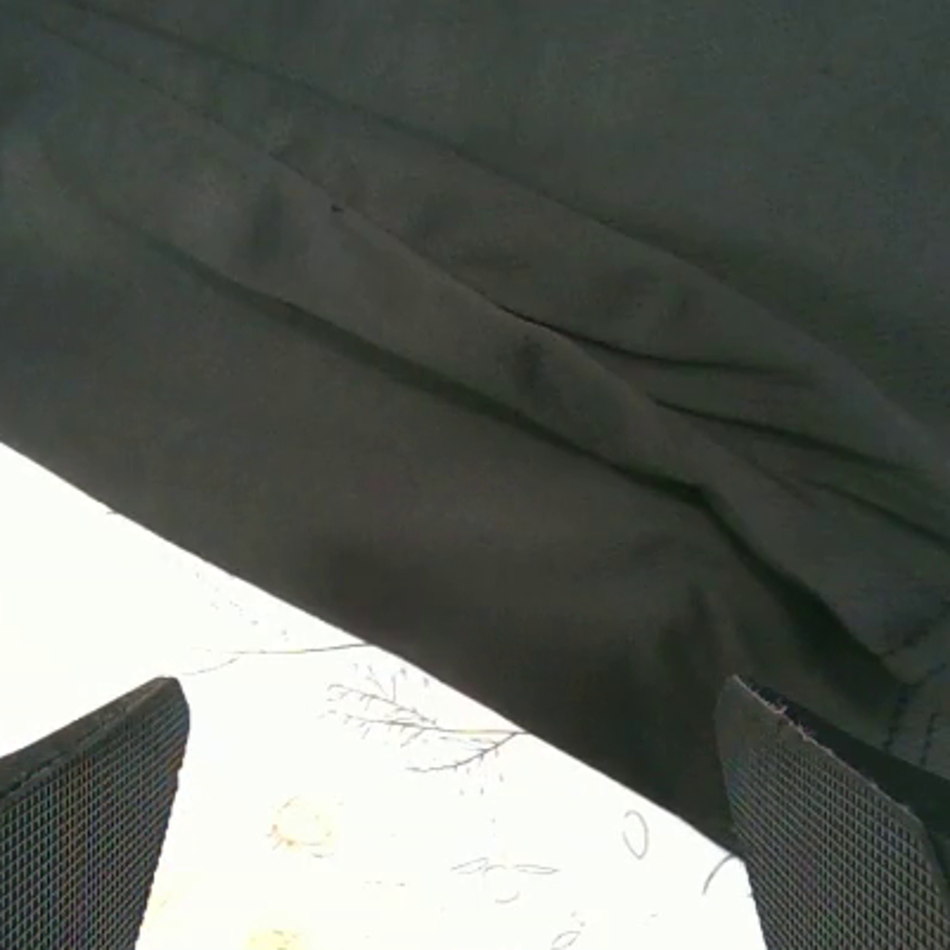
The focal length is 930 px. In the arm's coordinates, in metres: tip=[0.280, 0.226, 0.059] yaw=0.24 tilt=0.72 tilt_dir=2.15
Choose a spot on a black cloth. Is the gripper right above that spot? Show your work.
Black cloth: at (624, 356)
Where the gripper would land: (515, 628)
Error right in the picture ≈ 0.021 m
Error up in the picture ≈ 0.055 m
Picture right, in the arm's axes = (cos(yaw), sin(yaw)) = (cos(0.24), sin(0.24)) = (0.971, 0.238)
Picture up, in the arm's axes = (-sin(yaw), cos(yaw)) = (-0.238, 0.971)
Move = error right * picture right + error up * picture up = 0.021 * (0.971, 0.238) + 0.055 * (-0.238, 0.971) = (0.007, 0.058) m
New position = tip + move = (0.280, 0.226) + (0.007, 0.058) = (0.287, 0.284) m
Length of the move = sqrt(0.007^2 + 0.058^2) = 0.058 m
Lined up (within 0.02 m)? 0.058 >= 0.02, so no
